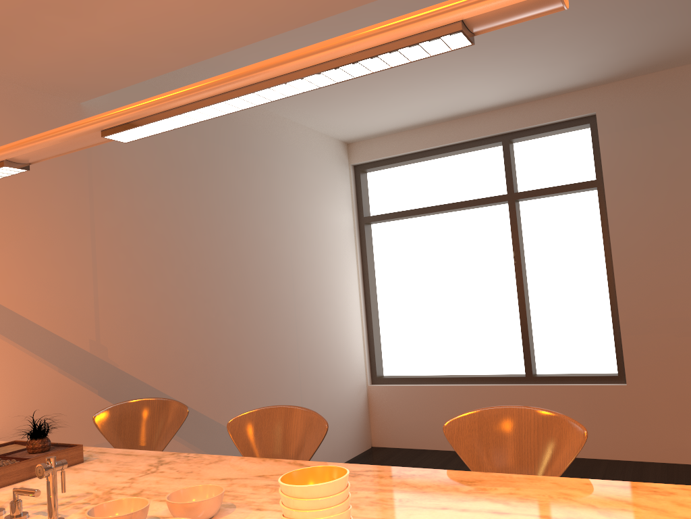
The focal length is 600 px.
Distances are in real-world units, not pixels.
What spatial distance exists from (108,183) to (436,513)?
274 cm

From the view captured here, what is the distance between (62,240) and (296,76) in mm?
2367

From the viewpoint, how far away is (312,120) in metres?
5.19

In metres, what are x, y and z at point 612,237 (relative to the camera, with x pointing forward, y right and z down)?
(4.79, 2.14, -0.18)

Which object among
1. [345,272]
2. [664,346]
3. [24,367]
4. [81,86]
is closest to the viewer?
[24,367]

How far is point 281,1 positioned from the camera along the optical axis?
92.6 inches

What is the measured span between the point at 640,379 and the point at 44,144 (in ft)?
15.0

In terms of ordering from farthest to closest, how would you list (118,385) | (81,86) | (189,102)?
(118,385), (81,86), (189,102)

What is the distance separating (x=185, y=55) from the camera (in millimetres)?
2770

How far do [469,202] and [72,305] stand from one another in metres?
3.57

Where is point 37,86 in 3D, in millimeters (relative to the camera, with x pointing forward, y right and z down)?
(2982, -1535, -863)

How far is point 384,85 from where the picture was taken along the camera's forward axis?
177 inches

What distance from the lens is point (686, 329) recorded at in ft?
14.8

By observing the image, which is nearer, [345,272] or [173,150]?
[173,150]

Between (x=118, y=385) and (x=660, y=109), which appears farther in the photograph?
(x=660, y=109)

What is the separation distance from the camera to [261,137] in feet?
15.5

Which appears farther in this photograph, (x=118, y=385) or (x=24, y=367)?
(x=118, y=385)

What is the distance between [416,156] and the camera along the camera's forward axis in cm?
575

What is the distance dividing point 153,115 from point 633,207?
14.2ft

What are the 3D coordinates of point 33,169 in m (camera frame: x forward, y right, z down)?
(2.97, -1.55, -0.45)

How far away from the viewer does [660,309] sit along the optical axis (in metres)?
4.60

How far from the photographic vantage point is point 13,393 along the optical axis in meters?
2.77

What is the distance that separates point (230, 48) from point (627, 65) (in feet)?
10.4
